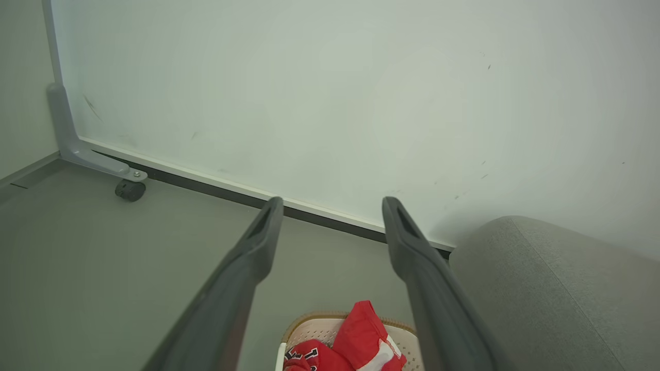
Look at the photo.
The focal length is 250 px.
[request] So which is further, the spot at pixel (240,56) or the spot at pixel (582,144)? Answer in a sentence.
[reply] The spot at pixel (582,144) lies farther out.
[request] How much is the distance from the spot at pixel (240,56) to the spot at pixel (374,109)? Answer in a sentence.
[reply] That's roughly 12.9 inches.
[request] depth from camera for the spot at pixel (149,62)
Answer in a sentence.
[reply] I'd estimate 21.3 inches.
[request] Report the depth difference of the spot at pixel (304,256) with respect to the spot at pixel (290,349). Answer in a sentence.
[reply] My estimate is 10.1 inches.
[request] Does the spot at pixel (356,344) appear closer to the camera than the spot at pixel (374,109) in this picture? Reply YES or NO.
[reply] YES
